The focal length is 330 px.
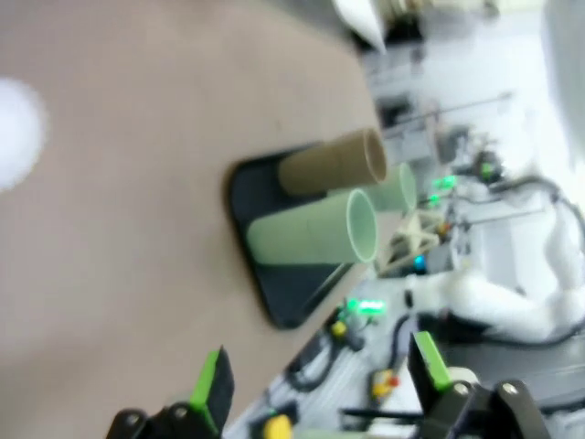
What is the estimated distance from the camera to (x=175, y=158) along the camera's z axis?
0.368 m

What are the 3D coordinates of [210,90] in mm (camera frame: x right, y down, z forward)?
(-113, -185, 424)

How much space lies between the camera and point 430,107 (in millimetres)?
2050

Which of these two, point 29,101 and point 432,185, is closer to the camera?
point 29,101

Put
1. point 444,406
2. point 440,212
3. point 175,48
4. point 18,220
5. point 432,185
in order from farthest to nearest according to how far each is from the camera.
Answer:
point 432,185, point 440,212, point 175,48, point 18,220, point 444,406

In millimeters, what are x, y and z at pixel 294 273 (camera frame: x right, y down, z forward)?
(3, 79, 526)

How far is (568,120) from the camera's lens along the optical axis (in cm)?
248.7

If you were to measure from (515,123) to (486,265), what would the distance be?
1.685 metres

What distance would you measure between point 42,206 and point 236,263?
0.253m

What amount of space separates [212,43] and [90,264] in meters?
0.352

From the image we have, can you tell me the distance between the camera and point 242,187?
0.454 m

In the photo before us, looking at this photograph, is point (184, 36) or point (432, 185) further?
point (432, 185)

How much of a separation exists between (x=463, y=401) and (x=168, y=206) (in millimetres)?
340

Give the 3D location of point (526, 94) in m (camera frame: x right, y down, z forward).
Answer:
(2.338, -1.302, 2.578)

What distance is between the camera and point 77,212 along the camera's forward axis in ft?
0.868

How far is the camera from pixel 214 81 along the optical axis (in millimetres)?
430

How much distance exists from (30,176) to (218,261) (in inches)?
9.51

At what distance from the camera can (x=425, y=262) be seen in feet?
9.014

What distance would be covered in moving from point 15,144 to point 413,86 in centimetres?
340.4

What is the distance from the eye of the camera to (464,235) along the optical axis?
2.514 meters

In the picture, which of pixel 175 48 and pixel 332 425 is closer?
pixel 175 48

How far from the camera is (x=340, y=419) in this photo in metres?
0.843

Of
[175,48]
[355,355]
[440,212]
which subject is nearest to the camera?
[175,48]
